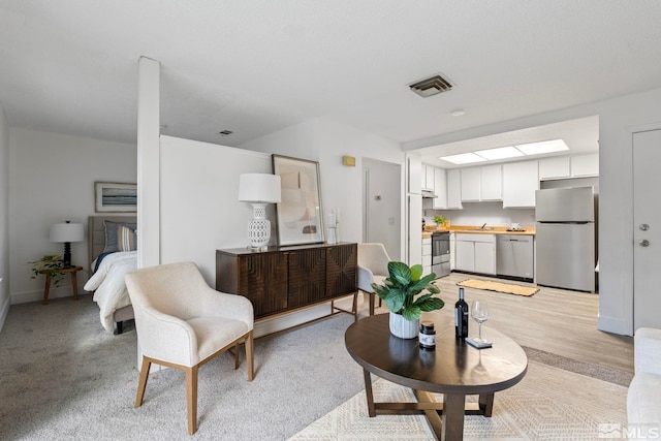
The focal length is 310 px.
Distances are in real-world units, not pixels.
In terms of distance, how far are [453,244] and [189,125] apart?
5.25 metres

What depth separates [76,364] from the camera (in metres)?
2.40

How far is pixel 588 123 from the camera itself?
3.34 metres

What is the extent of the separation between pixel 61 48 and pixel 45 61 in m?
0.34

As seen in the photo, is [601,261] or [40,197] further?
[40,197]

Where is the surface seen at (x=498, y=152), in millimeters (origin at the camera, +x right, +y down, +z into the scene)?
(2722, -1106, 4953)

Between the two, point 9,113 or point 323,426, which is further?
point 9,113

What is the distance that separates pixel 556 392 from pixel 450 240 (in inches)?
175

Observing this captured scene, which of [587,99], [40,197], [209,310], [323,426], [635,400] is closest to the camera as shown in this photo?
[635,400]

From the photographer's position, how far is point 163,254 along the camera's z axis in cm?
246

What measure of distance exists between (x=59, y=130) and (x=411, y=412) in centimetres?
533

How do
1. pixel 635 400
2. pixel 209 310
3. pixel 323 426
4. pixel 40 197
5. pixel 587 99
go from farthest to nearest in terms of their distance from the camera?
pixel 40 197 > pixel 587 99 > pixel 209 310 > pixel 323 426 > pixel 635 400

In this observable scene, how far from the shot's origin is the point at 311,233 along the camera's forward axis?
343 cm

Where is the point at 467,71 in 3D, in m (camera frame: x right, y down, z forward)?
(1.10, -1.20, 2.46)

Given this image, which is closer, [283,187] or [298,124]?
[283,187]

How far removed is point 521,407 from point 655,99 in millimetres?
3037

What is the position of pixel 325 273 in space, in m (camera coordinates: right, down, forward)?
(-0.05, 0.53, 3.08)

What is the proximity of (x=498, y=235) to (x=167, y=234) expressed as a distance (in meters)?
5.53

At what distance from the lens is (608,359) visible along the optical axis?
247 centimetres

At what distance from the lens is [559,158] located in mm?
5254

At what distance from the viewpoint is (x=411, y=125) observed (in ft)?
12.7

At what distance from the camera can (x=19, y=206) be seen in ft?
13.3

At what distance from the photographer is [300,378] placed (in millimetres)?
2199
